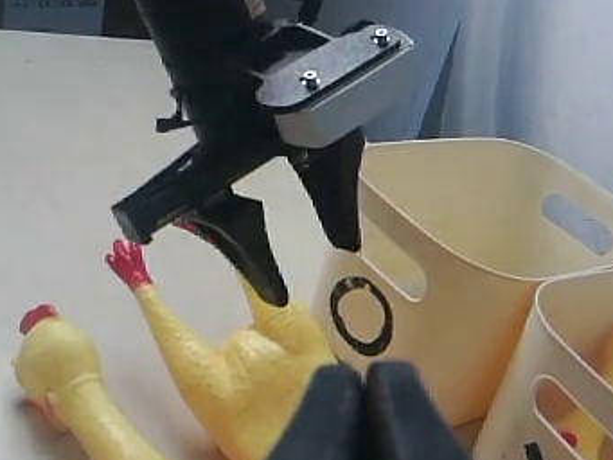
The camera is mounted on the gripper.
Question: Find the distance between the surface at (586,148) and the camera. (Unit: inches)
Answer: about 39.7 in

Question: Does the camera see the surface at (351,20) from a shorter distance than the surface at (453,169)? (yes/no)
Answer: no

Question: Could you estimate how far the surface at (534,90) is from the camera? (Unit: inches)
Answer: about 42.4 in

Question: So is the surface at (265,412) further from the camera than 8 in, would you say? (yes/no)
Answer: yes

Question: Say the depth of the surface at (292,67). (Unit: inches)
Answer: about 14.5 in

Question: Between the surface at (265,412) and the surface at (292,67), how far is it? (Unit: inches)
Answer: about 9.1 in

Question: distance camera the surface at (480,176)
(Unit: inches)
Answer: about 30.1 in

